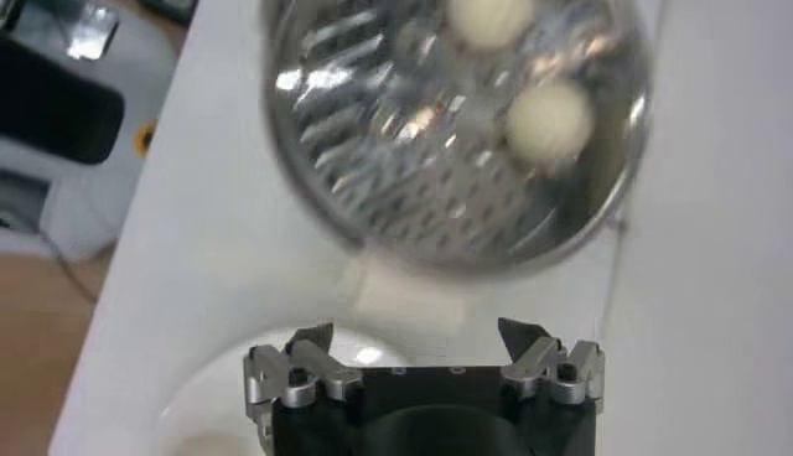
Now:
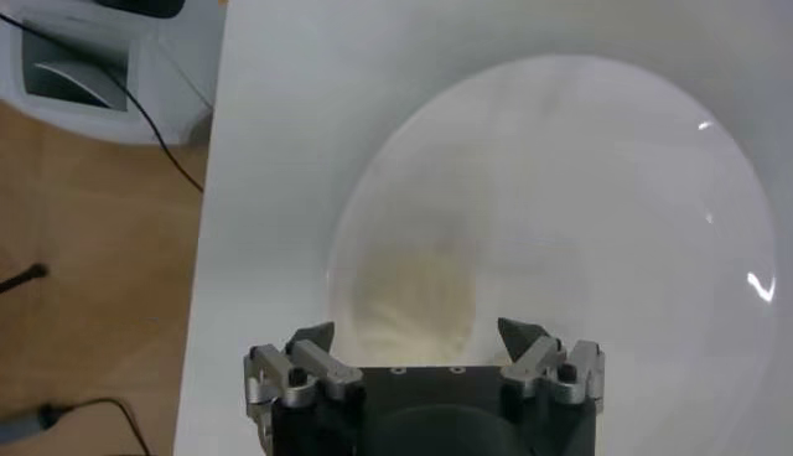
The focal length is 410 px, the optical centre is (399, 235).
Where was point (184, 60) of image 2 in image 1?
[99, 199]
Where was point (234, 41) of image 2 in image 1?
[104, 299]
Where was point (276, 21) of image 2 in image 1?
[135, 288]
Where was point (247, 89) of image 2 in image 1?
[107, 329]
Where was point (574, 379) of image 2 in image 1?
on the gripper
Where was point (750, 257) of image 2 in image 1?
hidden
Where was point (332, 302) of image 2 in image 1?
out of view
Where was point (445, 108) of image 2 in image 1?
[231, 354]
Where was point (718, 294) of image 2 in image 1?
out of view
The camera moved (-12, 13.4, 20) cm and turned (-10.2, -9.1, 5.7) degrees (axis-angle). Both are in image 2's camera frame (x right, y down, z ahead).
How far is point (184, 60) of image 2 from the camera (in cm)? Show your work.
Match in image 1: (99, 199)
Lens distortion: small
Without the rotation = (99, 199) rotated by (10.2, 9.1, -5.7) degrees = (178, 156)
Shift in y = 156 - 60 = 96 px
Pixels from centre = 156 - 235 = -79 px
Depth = (focal length × move down - pixels from centre × move ahead) / shift = (410 × 13.4 - (-79) × 20) / 96 = (5494 - (-1580)) / 96 = 7074 / 96 = 73.7 cm
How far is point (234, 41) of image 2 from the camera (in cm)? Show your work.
Match in image 1: (104, 299)
Lens distortion: small
Without the rotation = (104, 299) rotated by (10.2, 9.1, -5.7) degrees = (200, 246)
Shift in y = 246 - 41 = 205 px
Pixels from centre = 246 - 235 = 11 px
Depth = (focal length × move down - pixels from centre × move ahead) / shift = (410 × 13.4 - 11 × 20) / 205 = (5494 - 220) / 205 = 5274 / 205 = 25.7 cm
